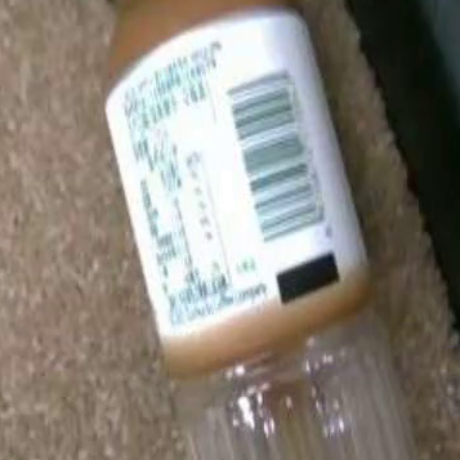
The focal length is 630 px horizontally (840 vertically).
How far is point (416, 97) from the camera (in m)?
0.151
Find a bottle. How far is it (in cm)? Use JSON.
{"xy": [242, 213], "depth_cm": 13.4}
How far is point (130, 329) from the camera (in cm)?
19.0
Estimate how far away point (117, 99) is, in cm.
14.8
